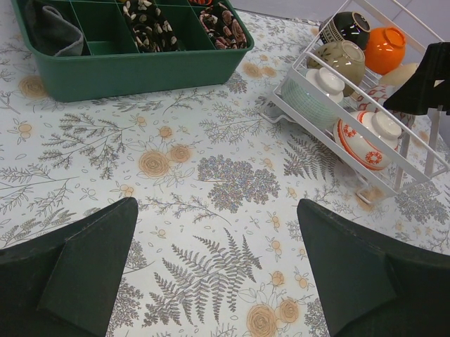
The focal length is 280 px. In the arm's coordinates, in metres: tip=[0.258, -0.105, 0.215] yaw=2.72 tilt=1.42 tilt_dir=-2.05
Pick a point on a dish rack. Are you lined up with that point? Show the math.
Dish rack: at (396, 186)
Spot straight below the gripper: (152, 270)
Error right in the picture ≈ 0.359 m
Error up in the picture ≈ 0.146 m
Picture right, in the arm's axes = (cos(yaw), sin(yaw)) = (cos(2.72), sin(2.72)) = (-0.912, 0.409)
Picture up, in the arm's axes = (-sin(yaw), cos(yaw)) = (-0.409, -0.912)
Move = error right * picture right + error up * picture up = 0.359 * (-0.912, 0.409) + 0.146 * (-0.409, -0.912) = (-0.387, 0.014) m
Goal = tip + move = (0.258, -0.105) + (-0.387, 0.014) = (-0.129, -0.091) m
Distance to move = sqrt((-0.387)^2 + 0.014^2) = 0.387 m
Lined up (within 0.02 m)? 0.387 >= 0.02, so no
